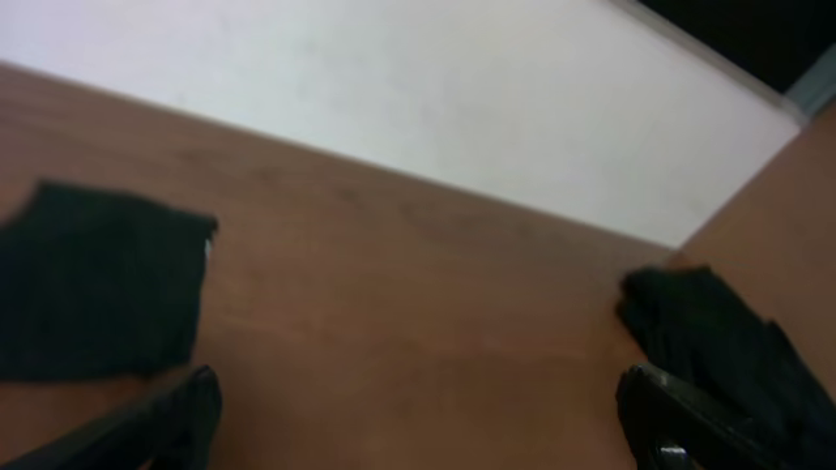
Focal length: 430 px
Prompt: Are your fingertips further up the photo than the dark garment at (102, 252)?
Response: No.

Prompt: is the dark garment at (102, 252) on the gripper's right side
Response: No.

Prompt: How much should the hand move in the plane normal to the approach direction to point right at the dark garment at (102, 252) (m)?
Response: 0.262 meters left and 0.092 meters down.

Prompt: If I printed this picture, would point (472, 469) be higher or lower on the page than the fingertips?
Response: Lower.

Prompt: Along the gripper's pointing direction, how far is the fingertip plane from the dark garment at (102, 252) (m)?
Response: 0.232 meters.

